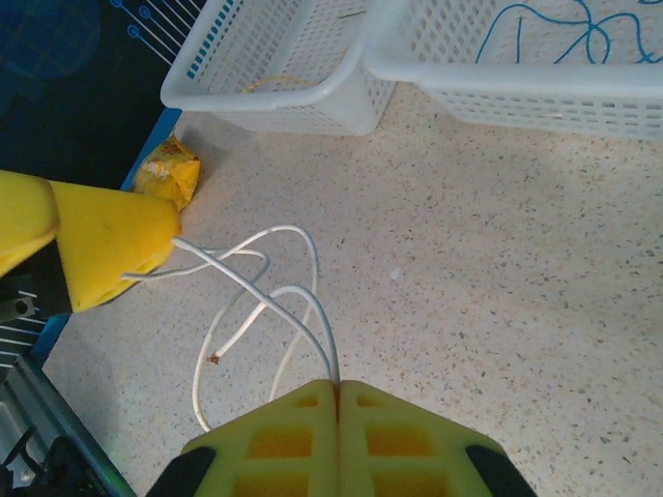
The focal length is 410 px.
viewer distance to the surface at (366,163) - 39 centimeters.
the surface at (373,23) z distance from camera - 29 centimeters.
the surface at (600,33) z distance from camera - 31 centimeters.
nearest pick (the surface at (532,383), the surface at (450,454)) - The surface at (450,454).
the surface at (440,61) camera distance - 33 centimeters.
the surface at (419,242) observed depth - 33 centimeters.
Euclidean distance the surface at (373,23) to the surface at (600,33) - 17 centimeters.
